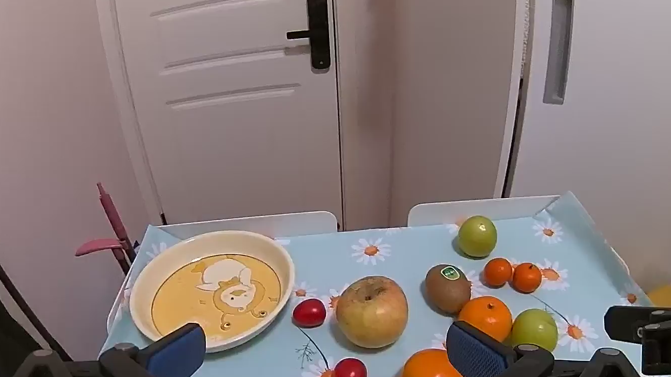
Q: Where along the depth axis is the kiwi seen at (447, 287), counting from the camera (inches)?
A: 15.5 in
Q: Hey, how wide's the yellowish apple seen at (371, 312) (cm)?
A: 7.1 cm
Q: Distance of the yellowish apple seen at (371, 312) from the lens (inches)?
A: 13.4 in
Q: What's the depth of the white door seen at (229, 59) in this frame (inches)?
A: 45.2 in
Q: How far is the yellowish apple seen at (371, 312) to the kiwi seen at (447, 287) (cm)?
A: 10.7 cm
